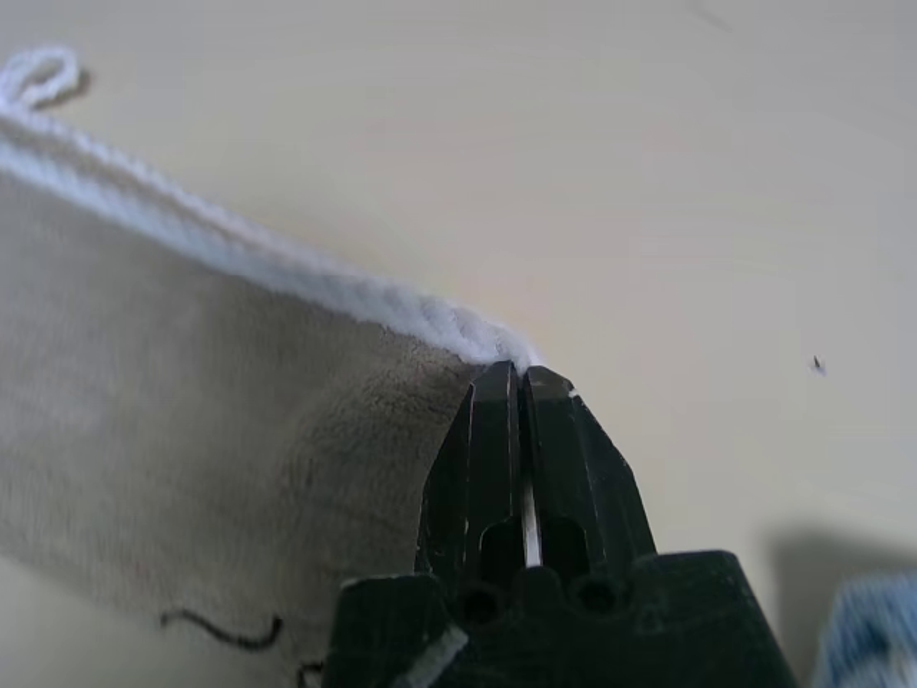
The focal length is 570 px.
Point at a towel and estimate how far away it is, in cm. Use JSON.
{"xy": [231, 402], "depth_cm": 14.3}
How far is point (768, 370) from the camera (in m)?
0.210
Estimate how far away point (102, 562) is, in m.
0.128
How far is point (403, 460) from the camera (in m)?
0.143
